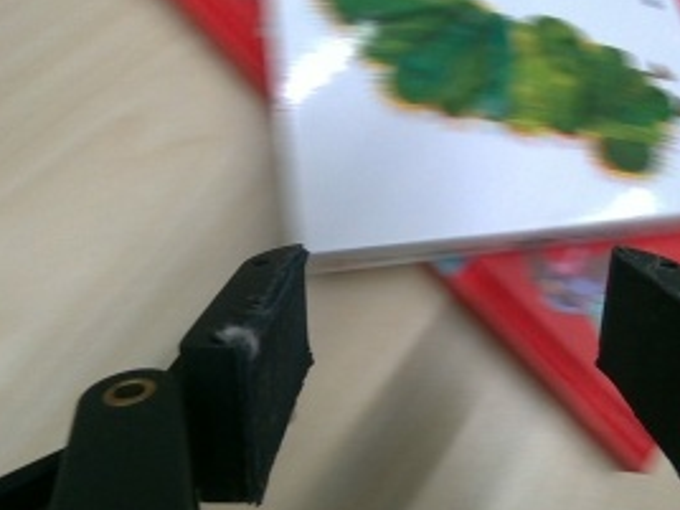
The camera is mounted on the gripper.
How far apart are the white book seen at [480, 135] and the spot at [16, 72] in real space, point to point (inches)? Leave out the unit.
5.3
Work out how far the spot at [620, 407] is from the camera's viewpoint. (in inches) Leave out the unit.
5.4
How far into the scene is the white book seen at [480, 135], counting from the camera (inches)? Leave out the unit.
5.6
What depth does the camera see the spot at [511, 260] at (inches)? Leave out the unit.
5.9
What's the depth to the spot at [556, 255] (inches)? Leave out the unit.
5.9
